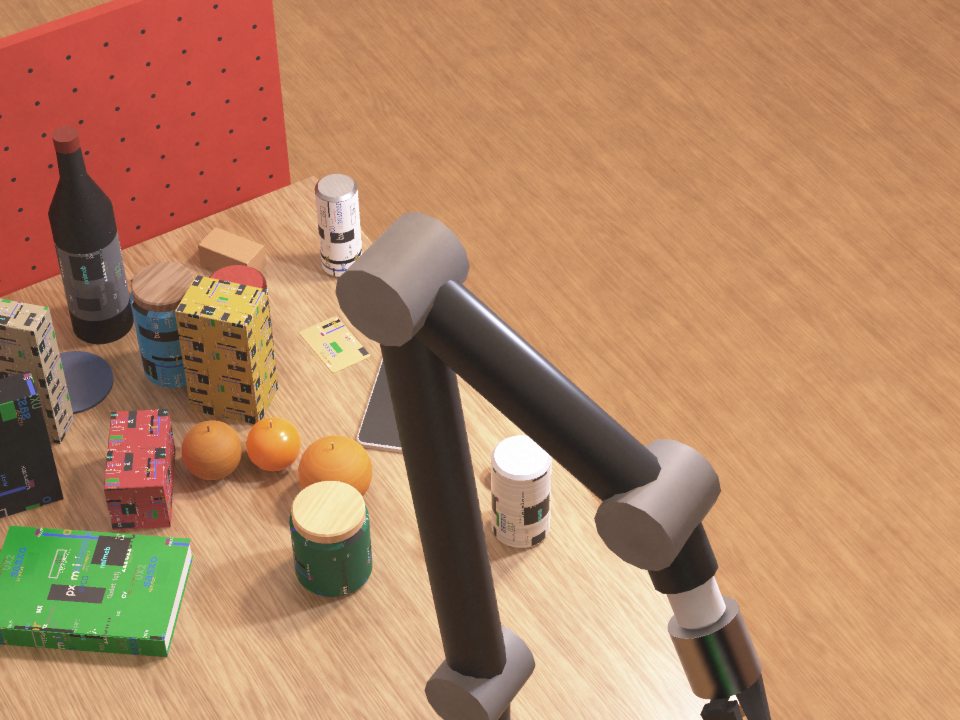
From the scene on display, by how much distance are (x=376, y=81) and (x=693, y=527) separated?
283.8 cm

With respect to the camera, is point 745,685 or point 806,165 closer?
point 745,685

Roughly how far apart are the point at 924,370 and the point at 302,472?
1.79 m

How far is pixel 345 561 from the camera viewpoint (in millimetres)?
2134

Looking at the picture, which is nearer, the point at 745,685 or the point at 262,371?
the point at 745,685

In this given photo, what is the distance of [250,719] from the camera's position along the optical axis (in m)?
2.07

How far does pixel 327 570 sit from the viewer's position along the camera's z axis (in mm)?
2139

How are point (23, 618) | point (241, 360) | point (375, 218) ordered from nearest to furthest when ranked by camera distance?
1. point (23, 618)
2. point (241, 360)
3. point (375, 218)

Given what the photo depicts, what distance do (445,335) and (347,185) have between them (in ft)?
3.01

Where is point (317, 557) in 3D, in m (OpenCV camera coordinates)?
(-0.174, 0.211, 2.126)

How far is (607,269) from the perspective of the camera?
390.4 cm

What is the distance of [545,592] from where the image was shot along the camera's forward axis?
218.0 centimetres

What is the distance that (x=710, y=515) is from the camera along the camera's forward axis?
3.46 meters

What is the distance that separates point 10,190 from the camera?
2561mm

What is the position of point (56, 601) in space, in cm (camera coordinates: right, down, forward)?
(-45.6, 26.0, 214.1)

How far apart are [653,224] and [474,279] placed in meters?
0.39

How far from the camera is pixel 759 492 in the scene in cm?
349.2

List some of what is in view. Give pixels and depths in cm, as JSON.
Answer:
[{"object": "bottle", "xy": [88, 248], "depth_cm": 235.1}, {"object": "jar", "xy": [331, 539], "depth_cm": 210.8}]
